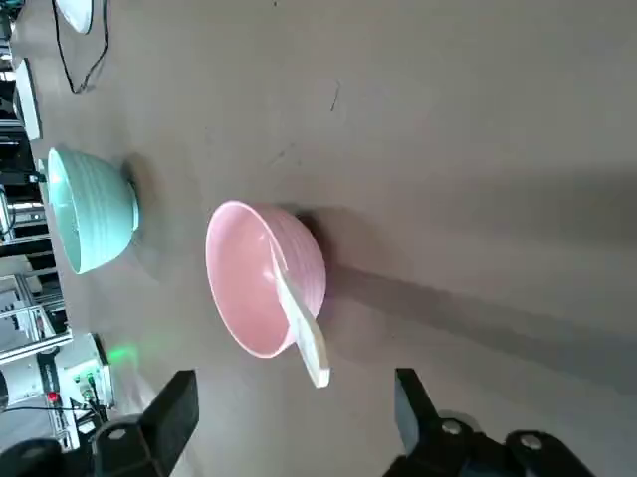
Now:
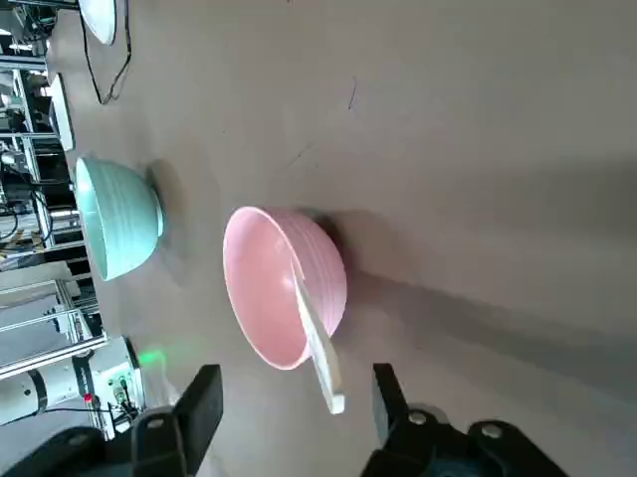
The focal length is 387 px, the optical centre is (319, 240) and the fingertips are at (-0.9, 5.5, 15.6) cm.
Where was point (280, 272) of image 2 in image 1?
[262, 265]
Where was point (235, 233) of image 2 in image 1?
[219, 226]
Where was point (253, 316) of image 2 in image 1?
[234, 307]
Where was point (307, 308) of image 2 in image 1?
[291, 296]
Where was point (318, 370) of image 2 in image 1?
[302, 352]
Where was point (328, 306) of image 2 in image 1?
[310, 296]
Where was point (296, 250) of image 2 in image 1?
[279, 243]
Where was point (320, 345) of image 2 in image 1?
[306, 328]
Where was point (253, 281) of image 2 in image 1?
[235, 273]
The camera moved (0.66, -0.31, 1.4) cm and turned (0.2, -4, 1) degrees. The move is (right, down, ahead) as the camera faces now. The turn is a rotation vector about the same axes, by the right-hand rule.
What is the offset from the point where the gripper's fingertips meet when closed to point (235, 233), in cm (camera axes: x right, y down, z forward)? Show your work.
Same point in image 1: (219, 226)
Lens distortion: small
Without the rotation = (219, 226) rotated by (-0.2, 4, -1) degrees = (247, 229)
Disparity in x = 247 − 235 = 12 px
Pixels from centre = 247 − 319 = -72 px
Depth = (focal length × move right − pixels from centre × move ahead) / disparity = (387 × 0.66 − (-72) × 1.4) / 12 = (255.42 − (-100.8)) / 12 = 356.22 / 12 = 29.7 cm
Right of the camera = (x − centre x) × depth / focal length = (235 − 319) × 29.7 / 387 = -6.4 cm
Down from the camera = (y − centre y) × depth / focal length = (233 − 240) × 29.7 / 387 = -0.5 cm
Offset = (right, down, depth) − fingertips = (-6.4, -0.5, 29.7) − (-0.9, 5.5, 15.6) = (-5.5, -6.0, 14.1) cm
Between the fingers? no
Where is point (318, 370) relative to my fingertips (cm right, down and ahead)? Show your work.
Same point in image 1: (302, 352)
Lens distortion: small
Without the rotation = (302, 352) rotated by (-0.2, 4, -1) degrees = (331, 353)
Disparity in y = 353 − 370 = -17 px
Pixels from centre = 353 − 240 = 113 px
Depth = (focal length × move down − pixels from centre × move ahead) / disparity = (387 × (-0.31) − 113 × 1.4) / (-17) = (-119.97 − 158.2) / (-17) = -278.17 / (-17) = 16.4 cm
Right of the camera = (x − centre x) × depth / focal length = (318 − 319) × 16.4 / 387 = 0.0 cm
Down from the camera = (y − centre y) × depth / focal length = (370 − 240) × 16.4 / 387 = 5.5 cm
Offset = (right, down, depth) − fingertips = (0.0, 5.5, 16.4) − (-0.9, 5.5, 15.6) = (0.9, 0.0, 0.8) cm
Between the fingers? maybe
